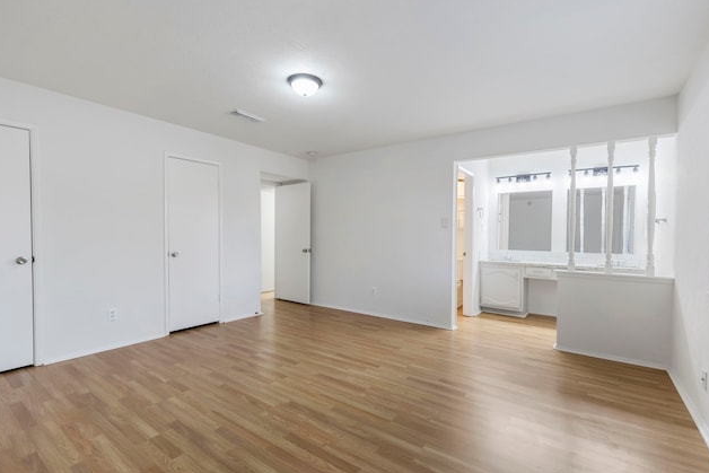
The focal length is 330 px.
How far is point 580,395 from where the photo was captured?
253 cm

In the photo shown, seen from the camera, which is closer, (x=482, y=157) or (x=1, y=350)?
(x=1, y=350)

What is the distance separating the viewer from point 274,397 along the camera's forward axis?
2.45 meters

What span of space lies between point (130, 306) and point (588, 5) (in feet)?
15.0

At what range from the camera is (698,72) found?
240cm

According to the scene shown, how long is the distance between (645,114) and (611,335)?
215 centimetres

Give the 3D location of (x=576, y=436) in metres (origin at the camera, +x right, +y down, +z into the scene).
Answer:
(1.34, 1.21, 2.01)

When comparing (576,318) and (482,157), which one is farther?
(482,157)

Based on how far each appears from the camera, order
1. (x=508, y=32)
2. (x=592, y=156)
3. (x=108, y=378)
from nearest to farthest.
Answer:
(x=508, y=32) < (x=108, y=378) < (x=592, y=156)

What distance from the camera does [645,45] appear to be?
7.29 feet

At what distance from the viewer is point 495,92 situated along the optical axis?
117 inches

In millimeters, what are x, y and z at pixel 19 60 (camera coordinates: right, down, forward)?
(-2494, -1312, 2482)

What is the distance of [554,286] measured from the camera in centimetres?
504

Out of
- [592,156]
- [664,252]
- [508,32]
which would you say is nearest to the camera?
[508,32]

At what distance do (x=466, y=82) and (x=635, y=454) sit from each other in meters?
2.75

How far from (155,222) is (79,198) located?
72 centimetres

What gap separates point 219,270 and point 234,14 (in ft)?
10.7

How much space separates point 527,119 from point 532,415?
9.74ft

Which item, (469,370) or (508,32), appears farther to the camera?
(469,370)

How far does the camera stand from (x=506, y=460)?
1791 millimetres

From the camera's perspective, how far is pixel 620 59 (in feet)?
7.88

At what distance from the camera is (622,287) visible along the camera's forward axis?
322 cm

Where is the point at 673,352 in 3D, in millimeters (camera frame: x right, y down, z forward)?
(2812, 1025, 2926)
